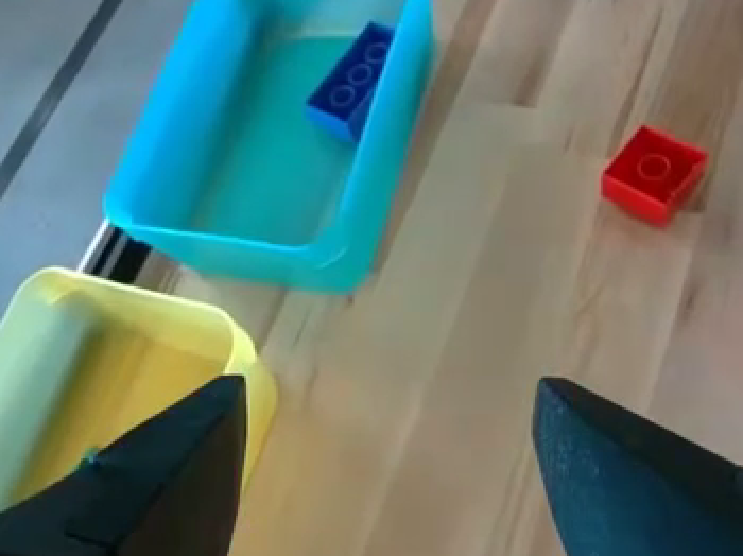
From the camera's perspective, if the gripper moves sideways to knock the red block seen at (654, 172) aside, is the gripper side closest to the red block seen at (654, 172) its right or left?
Right
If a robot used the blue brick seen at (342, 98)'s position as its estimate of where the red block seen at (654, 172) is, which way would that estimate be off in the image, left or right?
Left
